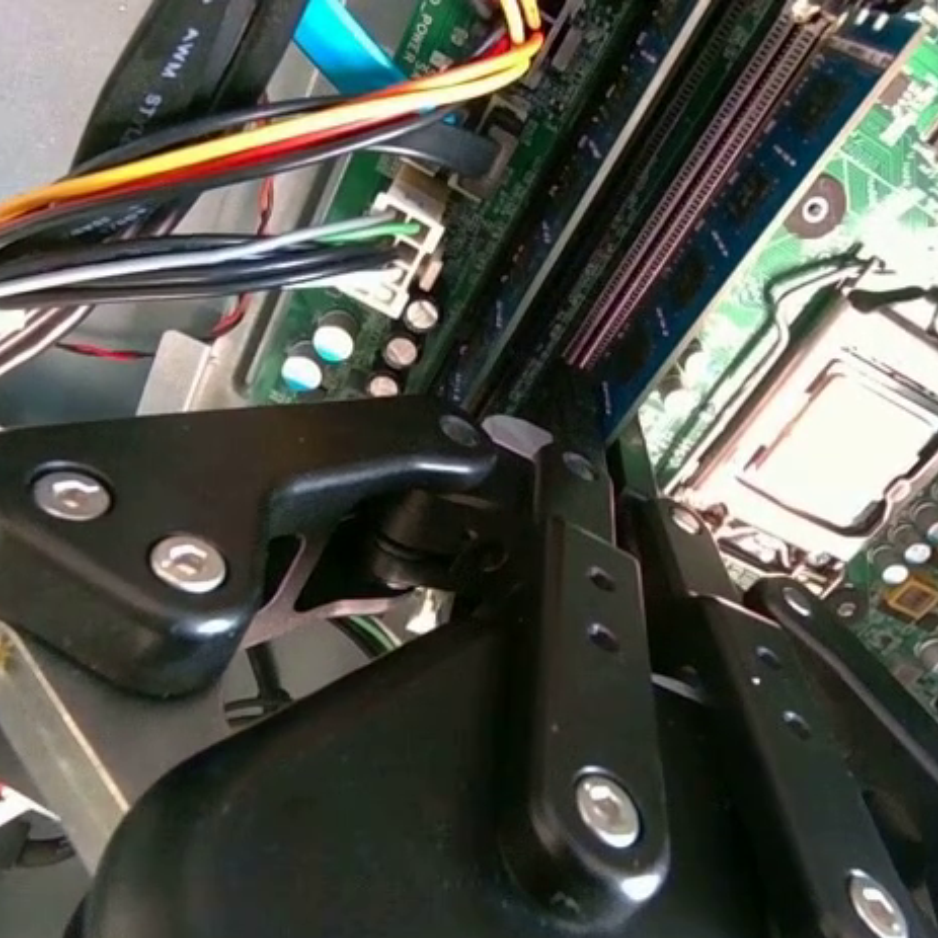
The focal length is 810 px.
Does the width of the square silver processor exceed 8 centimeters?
Nope
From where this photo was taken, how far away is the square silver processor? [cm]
17 centimeters
